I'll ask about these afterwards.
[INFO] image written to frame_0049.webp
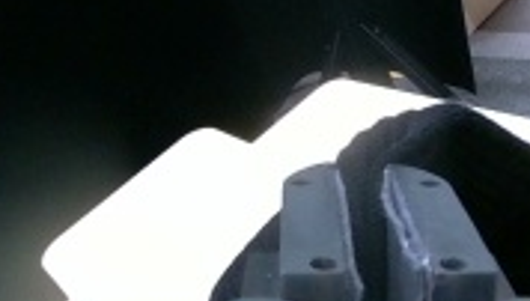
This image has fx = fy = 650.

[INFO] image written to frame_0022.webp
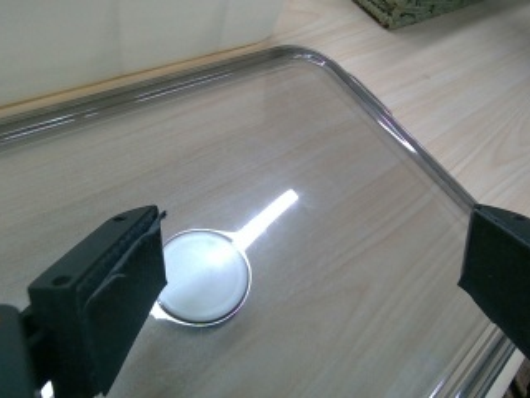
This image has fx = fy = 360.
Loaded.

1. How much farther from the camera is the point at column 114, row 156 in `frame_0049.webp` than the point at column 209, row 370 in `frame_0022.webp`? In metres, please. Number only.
1.39
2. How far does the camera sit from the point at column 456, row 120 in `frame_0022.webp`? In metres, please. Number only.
0.24
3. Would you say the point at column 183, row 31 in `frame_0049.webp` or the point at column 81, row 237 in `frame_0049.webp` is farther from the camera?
point at column 183, row 31 in `frame_0049.webp`
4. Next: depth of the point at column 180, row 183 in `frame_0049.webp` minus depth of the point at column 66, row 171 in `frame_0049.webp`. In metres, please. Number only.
-0.83
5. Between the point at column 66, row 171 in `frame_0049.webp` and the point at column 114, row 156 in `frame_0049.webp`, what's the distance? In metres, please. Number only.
0.11
